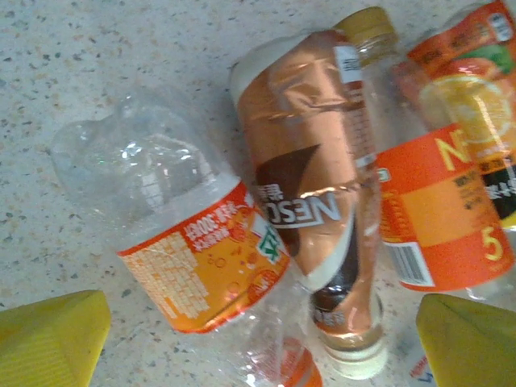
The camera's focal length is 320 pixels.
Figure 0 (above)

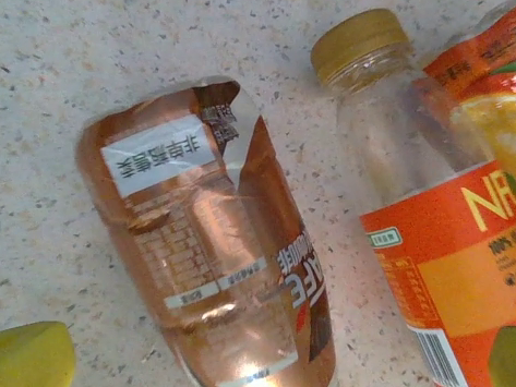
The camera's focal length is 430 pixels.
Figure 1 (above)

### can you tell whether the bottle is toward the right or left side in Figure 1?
right

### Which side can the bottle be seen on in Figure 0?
left

